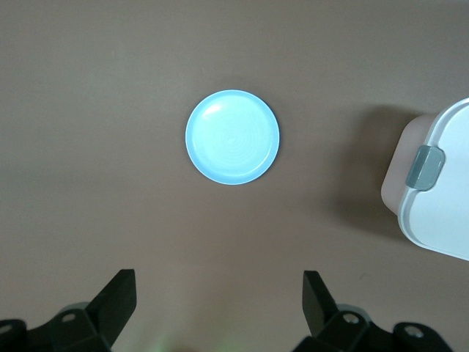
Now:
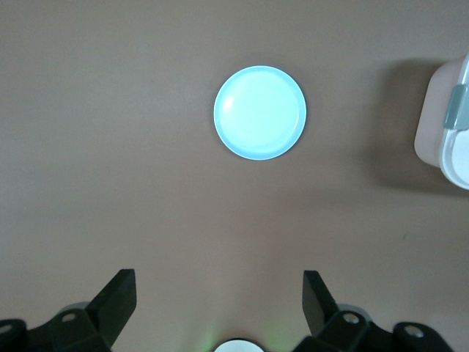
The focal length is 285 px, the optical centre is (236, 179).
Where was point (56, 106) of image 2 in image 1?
[23, 99]
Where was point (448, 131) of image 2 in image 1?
[409, 189]
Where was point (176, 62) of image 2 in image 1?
[154, 73]
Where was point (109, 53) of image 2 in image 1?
[85, 52]
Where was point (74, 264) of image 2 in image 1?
[24, 262]
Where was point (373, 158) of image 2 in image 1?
[340, 197]
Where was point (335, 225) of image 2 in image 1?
[295, 257]
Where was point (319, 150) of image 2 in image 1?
[287, 182]
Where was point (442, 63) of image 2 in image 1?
[417, 114]
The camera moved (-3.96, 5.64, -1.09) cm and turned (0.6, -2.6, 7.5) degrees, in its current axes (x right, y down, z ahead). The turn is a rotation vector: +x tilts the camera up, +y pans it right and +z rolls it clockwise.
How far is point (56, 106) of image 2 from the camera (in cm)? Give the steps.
Same point in image 1: (23, 99)
Lens distortion: small
Corrected for the turn = (23, 99) rotated by (-0.6, 2.6, -7.5) degrees = (35, 131)
Shift in y = 131 - 106 = 25 px
Pixels from centre = 131 - 179 = -48 px
Depth = (focal length × move down - pixels from centre × move ahead) / shift = (285 × 5.64 - (-48) × (-1.09)) / 25 = (1607.4 - 52.32) / 25 = 1555.08 / 25 = 62.2 cm
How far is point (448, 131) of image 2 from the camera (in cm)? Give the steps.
Same point in image 1: (409, 189)
Lens distortion: small
Corrected for the turn = (409, 189) rotated by (-0.6, 2.6, -7.5) degrees = (427, 168)
Shift in y = 168 - 131 = 37 px
Pixels from centre = 168 - 179 = -11 px
Depth = (focal length × move down - pixels from centre × move ahead) / shift = (285 × 5.64 - (-11) × (-1.09)) / 37 = (1607.4 - 11.99) / 37 = 1595.41 / 37 = 43.1 cm
